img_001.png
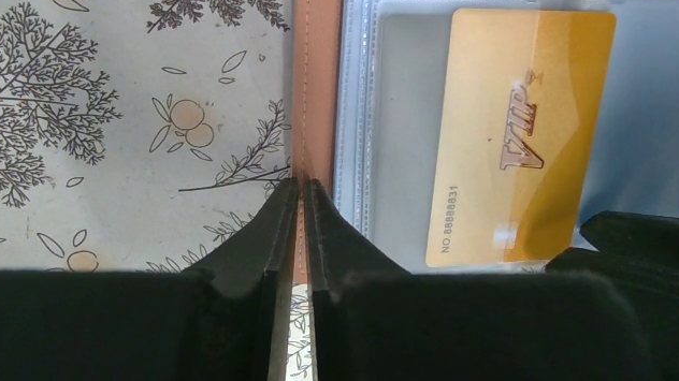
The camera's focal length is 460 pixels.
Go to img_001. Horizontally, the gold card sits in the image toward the right.
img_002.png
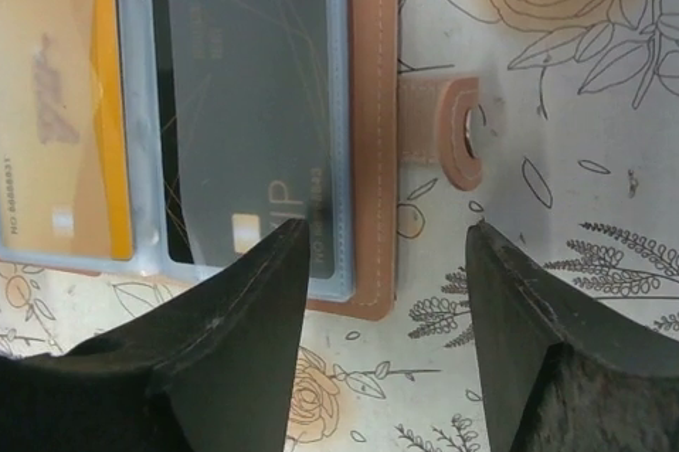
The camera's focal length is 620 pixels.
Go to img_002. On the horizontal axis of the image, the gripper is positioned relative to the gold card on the right.
